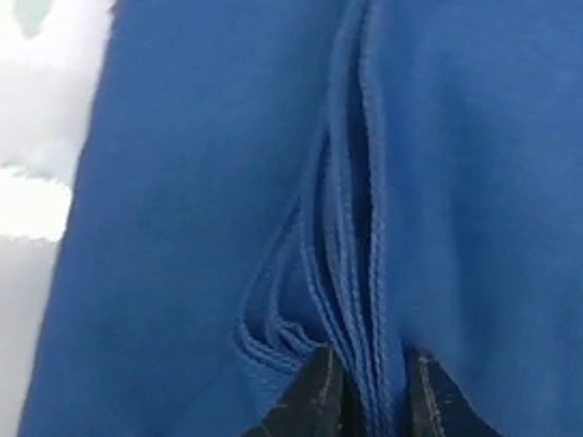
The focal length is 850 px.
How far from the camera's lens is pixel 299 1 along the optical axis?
7.04 inches

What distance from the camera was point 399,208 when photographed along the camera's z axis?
0.16 meters

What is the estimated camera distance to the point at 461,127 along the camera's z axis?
6.81 inches

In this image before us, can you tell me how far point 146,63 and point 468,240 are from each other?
7.5cm

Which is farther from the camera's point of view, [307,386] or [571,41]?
[571,41]

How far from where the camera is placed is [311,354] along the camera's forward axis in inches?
5.94

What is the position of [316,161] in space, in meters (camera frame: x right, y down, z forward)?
(0.005, -0.011, 0.168)

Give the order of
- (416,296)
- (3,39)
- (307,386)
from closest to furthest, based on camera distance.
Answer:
(307,386) → (416,296) → (3,39)

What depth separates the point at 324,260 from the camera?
158 millimetres

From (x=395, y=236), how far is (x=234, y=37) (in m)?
0.05

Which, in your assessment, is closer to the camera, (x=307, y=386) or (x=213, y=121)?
(x=307, y=386)

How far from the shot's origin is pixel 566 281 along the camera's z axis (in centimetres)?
17.2

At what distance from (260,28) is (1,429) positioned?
0.10 meters

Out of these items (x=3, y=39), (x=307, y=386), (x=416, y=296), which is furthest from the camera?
(x=3, y=39)

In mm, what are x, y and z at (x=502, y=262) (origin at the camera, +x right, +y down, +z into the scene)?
(44, 9, 172)

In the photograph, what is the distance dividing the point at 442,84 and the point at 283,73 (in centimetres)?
3.3

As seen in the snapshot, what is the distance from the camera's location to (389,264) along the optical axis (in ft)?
0.53

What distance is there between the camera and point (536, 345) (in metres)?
0.17

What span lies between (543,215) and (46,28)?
11.7cm

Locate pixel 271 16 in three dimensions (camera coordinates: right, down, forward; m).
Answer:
(-0.004, -0.042, 0.179)

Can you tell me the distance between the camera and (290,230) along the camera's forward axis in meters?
0.17
